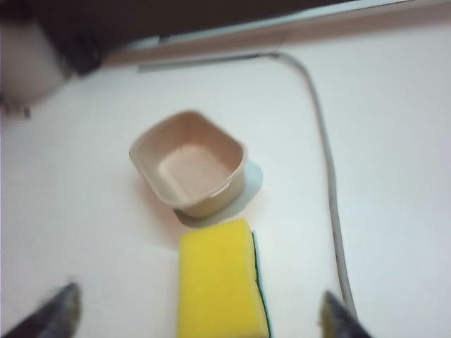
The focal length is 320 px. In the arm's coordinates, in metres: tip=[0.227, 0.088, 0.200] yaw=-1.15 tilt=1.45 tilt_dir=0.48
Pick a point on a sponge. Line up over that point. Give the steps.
Sponge: at (221, 305)
Spot straight below the gripper: below the image
Error right in the image ≈ -0.061 m
Error up in the image ≈ 0.077 m
Image right, in the arm's axes = (cos(yaw), sin(yaw)) = (cos(-1.15), sin(-1.15)) = (0.408, -0.913)
Image up, in the arm's axes = (-sin(yaw), cos(yaw)) = (0.913, 0.408)
Move = error right · image right + error up · image up = -0.061 · (0.408, -0.913) + 0.077 · (0.913, 0.408) = (0.045, 0.087) m
Goal = tip + move = (0.227, 0.088) + (0.045, 0.087) = (0.272, 0.175) m
Length of the move = √(0.045² + 0.087²) = 0.098 m
Lined up before moving (within 0.02 m)? 0.098 ≥ 0.02, so no
